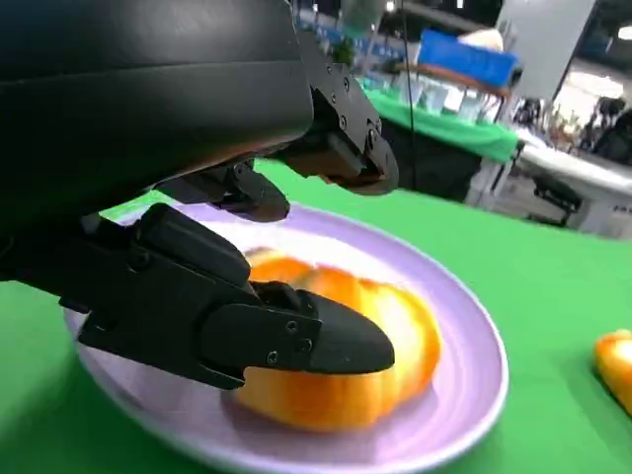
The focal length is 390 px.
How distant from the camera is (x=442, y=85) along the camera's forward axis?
2.990 feet

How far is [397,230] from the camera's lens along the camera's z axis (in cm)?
35.8

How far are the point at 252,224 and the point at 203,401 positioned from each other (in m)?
0.13

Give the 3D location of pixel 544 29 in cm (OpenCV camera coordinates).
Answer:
(69.6, -65.6, 119.9)

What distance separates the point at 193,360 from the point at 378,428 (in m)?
0.09

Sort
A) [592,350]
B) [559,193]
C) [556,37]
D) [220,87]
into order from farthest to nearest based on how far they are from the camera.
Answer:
[559,193]
[556,37]
[592,350]
[220,87]

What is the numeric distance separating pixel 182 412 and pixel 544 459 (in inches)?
5.48

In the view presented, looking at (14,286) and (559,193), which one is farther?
(559,193)

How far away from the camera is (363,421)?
0.13 m

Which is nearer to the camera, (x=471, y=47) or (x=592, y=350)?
(x=592, y=350)

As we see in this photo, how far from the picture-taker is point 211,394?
0.14m

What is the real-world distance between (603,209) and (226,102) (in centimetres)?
127.6

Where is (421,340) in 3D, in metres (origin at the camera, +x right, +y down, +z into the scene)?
(0.040, 0.041, 0.155)

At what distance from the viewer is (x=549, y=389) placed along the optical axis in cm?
19.4

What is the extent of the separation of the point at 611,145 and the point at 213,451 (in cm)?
395.3

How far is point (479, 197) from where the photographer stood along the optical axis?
95.5 centimetres

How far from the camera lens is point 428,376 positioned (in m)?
0.16

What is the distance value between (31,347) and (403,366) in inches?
5.37

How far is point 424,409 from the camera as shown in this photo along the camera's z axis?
0.521ft

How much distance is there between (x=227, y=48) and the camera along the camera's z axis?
0.224 ft

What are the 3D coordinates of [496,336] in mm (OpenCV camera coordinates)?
(86, 48, 190)

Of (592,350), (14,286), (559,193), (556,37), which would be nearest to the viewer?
(14,286)

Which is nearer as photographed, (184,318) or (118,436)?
(184,318)
